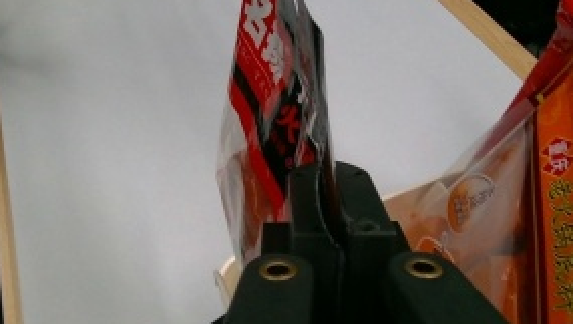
What's the depth to the surface at column 63, row 101? Report lengths in mm.
Close to 391mm.
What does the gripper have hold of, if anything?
A shiny packet with printed writing
closer to camera: the surface at column 147, row 71 or the black-and-red packet at column 272, row 95?
The black-and-red packet at column 272, row 95 is closer.
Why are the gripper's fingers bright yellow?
They aren't yellow; they're black.
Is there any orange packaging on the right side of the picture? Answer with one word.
Yes
What is the distance between the camera and the surface at column 547, row 35? Report lengths in mm.
1630mm or so.
The surface at column 141, row 1: less than 700mm from camera? Yes or no?
Yes
